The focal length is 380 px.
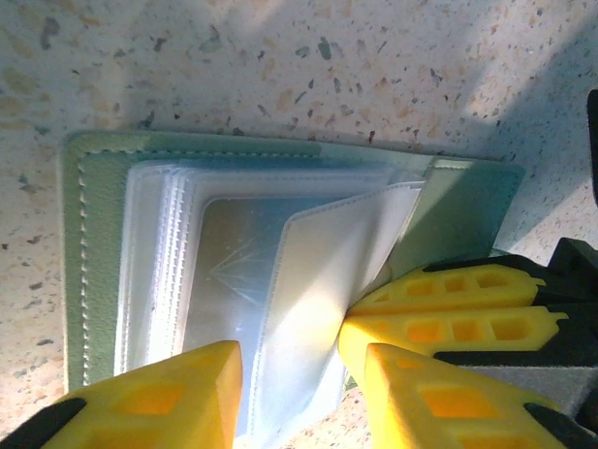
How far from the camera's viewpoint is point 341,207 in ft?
0.337

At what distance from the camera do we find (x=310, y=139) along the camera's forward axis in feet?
0.318

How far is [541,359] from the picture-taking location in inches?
3.69

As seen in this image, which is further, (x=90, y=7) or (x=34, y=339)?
(x=34, y=339)

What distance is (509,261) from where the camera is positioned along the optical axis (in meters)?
0.138

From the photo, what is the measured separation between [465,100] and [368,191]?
4.8 cm

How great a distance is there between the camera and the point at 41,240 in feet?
0.245

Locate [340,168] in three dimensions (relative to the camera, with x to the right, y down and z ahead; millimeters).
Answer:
(11, -15, 101)

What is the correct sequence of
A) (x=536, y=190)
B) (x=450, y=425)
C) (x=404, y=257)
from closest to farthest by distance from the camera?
(x=450, y=425)
(x=404, y=257)
(x=536, y=190)

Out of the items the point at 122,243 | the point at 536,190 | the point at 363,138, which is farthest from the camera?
the point at 536,190

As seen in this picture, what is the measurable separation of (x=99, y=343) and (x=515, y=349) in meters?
0.106

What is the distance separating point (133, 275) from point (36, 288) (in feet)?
0.063

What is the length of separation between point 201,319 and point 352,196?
0.051 m

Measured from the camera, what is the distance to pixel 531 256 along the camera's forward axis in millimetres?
212

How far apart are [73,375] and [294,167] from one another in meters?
0.076

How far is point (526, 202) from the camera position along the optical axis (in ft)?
0.580

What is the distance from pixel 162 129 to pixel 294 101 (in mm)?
31

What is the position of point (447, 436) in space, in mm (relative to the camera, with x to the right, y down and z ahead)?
(22, 31, 55)

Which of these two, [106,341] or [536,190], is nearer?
[106,341]

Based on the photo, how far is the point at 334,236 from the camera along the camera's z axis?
10.6cm

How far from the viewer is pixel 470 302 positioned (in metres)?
0.122

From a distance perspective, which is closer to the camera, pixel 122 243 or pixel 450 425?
pixel 450 425

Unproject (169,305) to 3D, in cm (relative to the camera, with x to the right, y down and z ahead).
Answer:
(-3.2, 2.0, 9.3)
